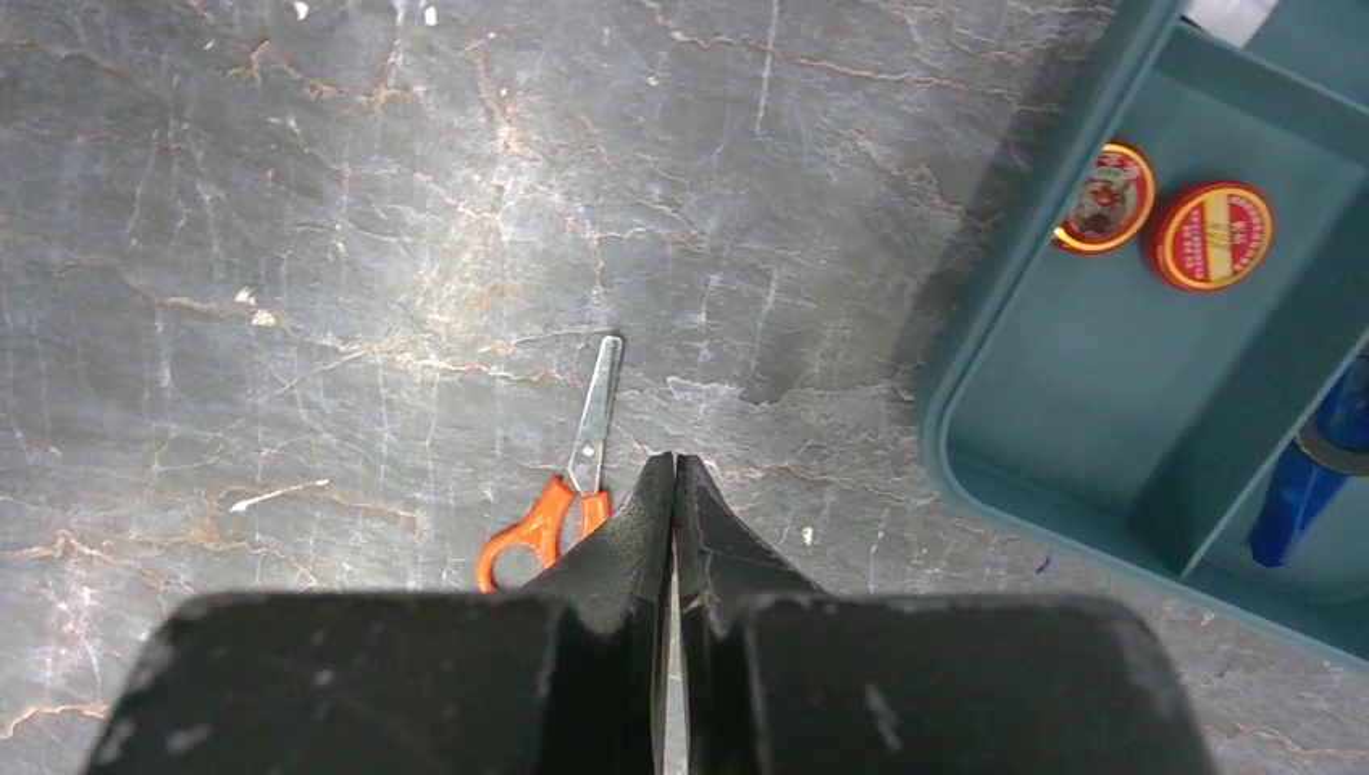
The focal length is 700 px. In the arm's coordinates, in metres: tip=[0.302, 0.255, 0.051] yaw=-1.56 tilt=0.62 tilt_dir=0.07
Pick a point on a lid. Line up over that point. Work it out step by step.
Lid: at (1105, 218)
Going straight down, the gripper lands at: (682, 410)
Offset right in the image ~ 0.099 m
Offset up in the image ~ 0.052 m
Image right, in the arm's axes = (cos(yaw), sin(yaw)) = (cos(-1.56), sin(-1.56)) = (0.011, -1.000)
Image up, in the arm's axes = (-sin(yaw), cos(yaw)) = (1.000, 0.011)
Move = offset right * image right + offset up * image up = 0.099 * (0.011, -1.000) + 0.052 * (1.000, 0.011) = (0.053, -0.098) m
Target = tip + move = (0.302, 0.255) + (0.053, -0.098) = (0.355, 0.157) m
Length of the move = sqrt(0.053**2 + (-0.098)**2) = 0.111 m
Lined up already (within 0.02 m)? 0.111 >= 0.02, so no
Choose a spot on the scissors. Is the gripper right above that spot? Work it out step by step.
Scissors: at (535, 533)
Going straight down, the gripper lands at: (682, 410)
Offset right in the image ~ -0.042 m
Offset up in the image ~ -0.038 m
Image right, in the arm's axes = (cos(yaw), sin(yaw)) = (cos(-1.56), sin(-1.56)) = (0.011, -1.000)
Image up, in the arm's axes = (-sin(yaw), cos(yaw)) = (1.000, 0.011)
Move = offset right * image right + offset up * image up = -0.042 * (0.011, -1.000) + (-0.038) * (1.000, 0.011) = (-0.038, 0.042) m
Target = tip + move = (0.302, 0.255) + (-0.038, 0.042) = (0.264, 0.297) m
Length of the move = sqrt((-0.038)**2 + 0.042**2) = 0.057 m
Lined up (within 0.02 m)? 0.057 >= 0.02, so no
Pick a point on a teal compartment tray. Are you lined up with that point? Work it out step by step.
Teal compartment tray: at (1119, 394)
Going straight down, the gripper lands at: (682, 410)
Offset right in the image ~ 0.114 m
Offset up in the image ~ 0.007 m
Image right, in the arm's axes = (cos(yaw), sin(yaw)) = (cos(-1.56), sin(-1.56)) = (0.011, -1.000)
Image up, in the arm's axes = (-sin(yaw), cos(yaw)) = (1.000, 0.011)
Move = offset right * image right + offset up * image up = 0.114 * (0.011, -1.000) + 0.007 * (1.000, 0.011) = (0.008, -0.114) m
Target = tip + move = (0.302, 0.255) + (0.008, -0.114) = (0.310, 0.141) m
Length of the move = sqrt(0.008**2 + (-0.114)**2) = 0.114 m
Lined up (within 0.02 m)? 0.114 >= 0.02, so no
